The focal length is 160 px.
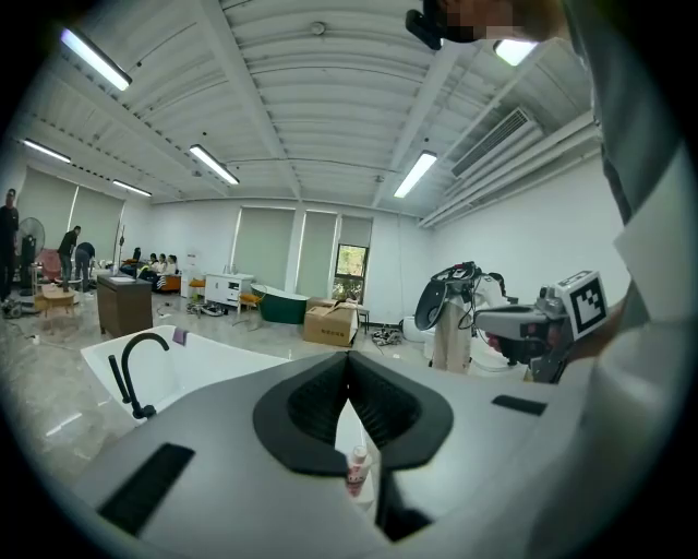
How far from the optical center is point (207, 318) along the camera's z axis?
236.0cm

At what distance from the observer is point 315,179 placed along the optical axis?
288.1 cm

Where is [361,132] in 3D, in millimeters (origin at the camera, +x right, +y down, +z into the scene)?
(166, -1735, 1625)

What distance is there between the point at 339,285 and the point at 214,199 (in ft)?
13.09

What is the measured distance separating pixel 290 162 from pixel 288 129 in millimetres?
738

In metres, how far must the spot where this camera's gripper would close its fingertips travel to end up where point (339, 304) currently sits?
2.51

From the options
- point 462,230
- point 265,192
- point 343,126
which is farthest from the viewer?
point 265,192

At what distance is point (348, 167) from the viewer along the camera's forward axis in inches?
95.01

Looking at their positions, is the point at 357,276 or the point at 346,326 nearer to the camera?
the point at 346,326

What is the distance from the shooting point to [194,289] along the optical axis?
322.9cm

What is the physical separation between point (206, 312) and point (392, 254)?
4043 millimetres

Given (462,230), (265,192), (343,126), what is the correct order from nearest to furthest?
1. (343,126)
2. (462,230)
3. (265,192)

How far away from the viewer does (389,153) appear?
1927 millimetres

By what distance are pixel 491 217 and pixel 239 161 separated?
4099mm

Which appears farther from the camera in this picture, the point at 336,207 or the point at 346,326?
the point at 336,207

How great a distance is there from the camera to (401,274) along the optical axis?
3694mm

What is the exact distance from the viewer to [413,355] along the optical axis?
2.26 meters

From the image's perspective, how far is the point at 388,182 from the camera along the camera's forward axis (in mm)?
2452

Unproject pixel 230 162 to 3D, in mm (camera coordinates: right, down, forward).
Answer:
(-1977, -1913, 2097)

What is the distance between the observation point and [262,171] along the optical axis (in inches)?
101.76

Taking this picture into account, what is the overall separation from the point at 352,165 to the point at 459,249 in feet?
8.03

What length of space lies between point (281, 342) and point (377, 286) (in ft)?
7.59

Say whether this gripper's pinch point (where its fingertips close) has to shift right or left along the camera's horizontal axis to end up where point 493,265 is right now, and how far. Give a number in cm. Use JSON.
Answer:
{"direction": "right", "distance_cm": 215.2}

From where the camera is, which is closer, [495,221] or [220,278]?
[495,221]

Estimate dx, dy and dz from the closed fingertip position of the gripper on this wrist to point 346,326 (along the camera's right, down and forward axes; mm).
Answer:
(-31, 699, 2215)

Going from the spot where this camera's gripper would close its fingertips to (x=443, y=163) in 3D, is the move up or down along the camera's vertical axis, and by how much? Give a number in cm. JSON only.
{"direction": "up", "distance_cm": 165.4}

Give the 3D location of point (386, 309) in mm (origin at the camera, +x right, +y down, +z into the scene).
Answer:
(885, 782, 3655)
